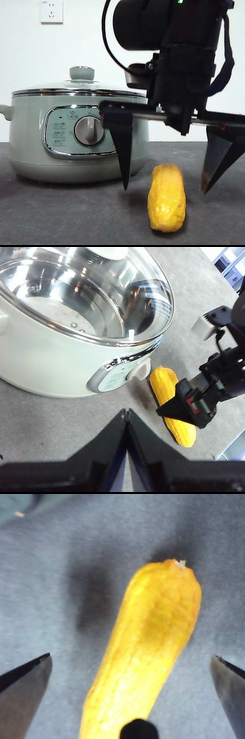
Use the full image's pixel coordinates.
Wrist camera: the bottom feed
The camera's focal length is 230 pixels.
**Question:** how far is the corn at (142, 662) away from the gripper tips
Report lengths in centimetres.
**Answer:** 1.1 cm

